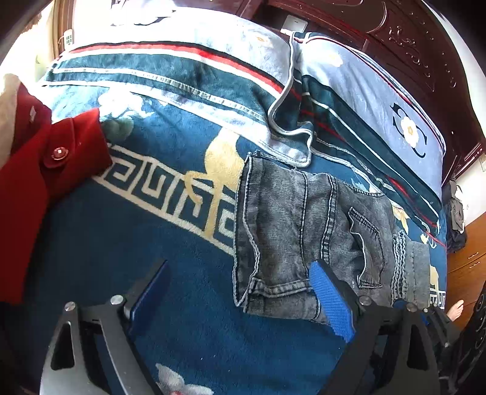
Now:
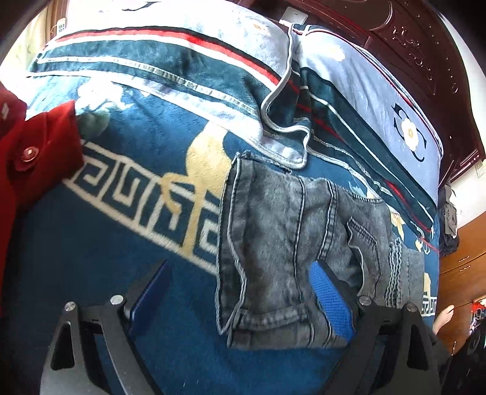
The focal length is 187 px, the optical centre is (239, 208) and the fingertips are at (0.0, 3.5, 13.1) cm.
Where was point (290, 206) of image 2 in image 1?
[295, 196]
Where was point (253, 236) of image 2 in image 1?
[264, 221]
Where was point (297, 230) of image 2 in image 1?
[302, 216]
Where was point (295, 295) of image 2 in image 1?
[302, 271]
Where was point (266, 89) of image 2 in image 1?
[271, 97]
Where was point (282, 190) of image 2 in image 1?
[287, 182]
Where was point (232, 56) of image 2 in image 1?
[240, 69]
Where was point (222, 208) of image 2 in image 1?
[237, 199]
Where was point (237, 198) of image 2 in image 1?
[250, 189]
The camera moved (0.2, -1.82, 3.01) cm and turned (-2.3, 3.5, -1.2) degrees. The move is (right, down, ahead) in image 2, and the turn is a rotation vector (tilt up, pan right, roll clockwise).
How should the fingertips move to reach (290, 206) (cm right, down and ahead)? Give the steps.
Match in image 1: (295, 196)
Lens distortion: too large to triangulate
Estimated depth ≈ 16.5 cm
Right of the camera ≈ 4.7 cm
Down from the camera ≈ -0.2 cm
Offset = (right, down, depth) − fingertips = (4.7, -0.2, 16.5) − (0.0, 3.5, 13.1) = (4.7, -3.7, 3.4) cm
If I closed now, would that point be between the fingertips? no
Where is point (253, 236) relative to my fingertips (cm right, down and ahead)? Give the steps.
Match in image 1: (264, 221)
Lens distortion: small
Corrected for the turn = (264, 221) rotated by (2.3, -3.5, 1.2) degrees = (252, 214)
Parallax in y = 214 − 236 = -22 px
Pixels from centre = 214 − 208 = 6 px
Depth = (focal length × move down − pixels from centre × move ahead) ÷ parallax = (187 × (-1.82) − 6 × 3.01) ÷ (-22) = (-340.34 − 18.06) ÷ (-22) = -358.4 ÷ (-22) = 16.3 cm
Right of the camera = (x − centre x) × depth ÷ focal length = (253 − 239) × 16.3 ÷ 187 = 1.2 cm
Down from the camera = (y − centre y) × depth ÷ focal length = (236 − 208) × 16.3 ÷ 187 = 2.4 cm
Offset = (right, down, depth) − fingertips = (1.2, 2.4, 16.3) − (0.0, 3.5, 13.1) = (1.2, -1.1, 3.2) cm
If I closed now, would that point be between the fingertips? no
